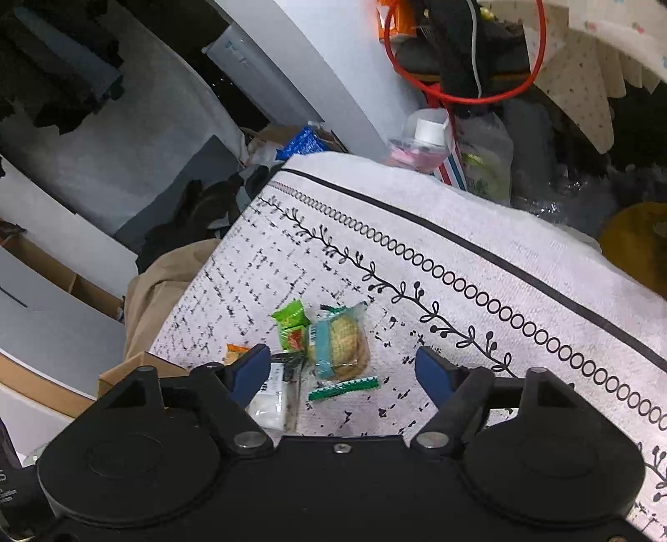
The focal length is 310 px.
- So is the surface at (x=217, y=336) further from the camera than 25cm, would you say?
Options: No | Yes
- Yes
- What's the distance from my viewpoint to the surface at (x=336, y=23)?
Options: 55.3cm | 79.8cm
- 55.3cm
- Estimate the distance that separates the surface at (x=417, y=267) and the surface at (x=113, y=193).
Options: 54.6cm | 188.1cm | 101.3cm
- 188.1cm
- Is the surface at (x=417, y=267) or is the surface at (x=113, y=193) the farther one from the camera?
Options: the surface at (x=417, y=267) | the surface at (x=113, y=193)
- the surface at (x=113, y=193)
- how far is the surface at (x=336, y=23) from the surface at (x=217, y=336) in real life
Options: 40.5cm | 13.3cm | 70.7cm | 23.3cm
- 70.7cm
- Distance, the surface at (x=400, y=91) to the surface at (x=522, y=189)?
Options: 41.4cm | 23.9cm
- 41.4cm
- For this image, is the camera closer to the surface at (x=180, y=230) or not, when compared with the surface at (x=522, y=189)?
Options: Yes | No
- No
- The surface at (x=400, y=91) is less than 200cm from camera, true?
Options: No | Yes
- Yes
